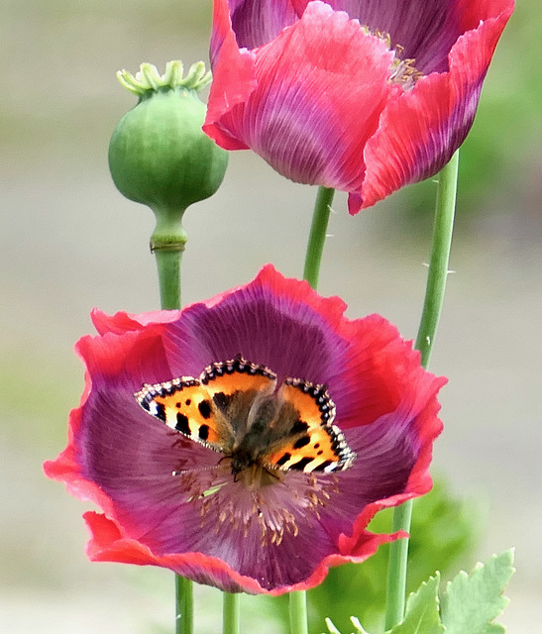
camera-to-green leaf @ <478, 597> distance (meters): 0.333
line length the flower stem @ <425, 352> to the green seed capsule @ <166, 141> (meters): 0.078
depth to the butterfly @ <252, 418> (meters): 0.339
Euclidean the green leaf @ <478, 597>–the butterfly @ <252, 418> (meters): 0.067
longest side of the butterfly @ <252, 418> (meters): 0.051
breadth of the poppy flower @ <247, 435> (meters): 0.092
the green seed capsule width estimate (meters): 0.026
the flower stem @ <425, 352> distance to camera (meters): 0.338
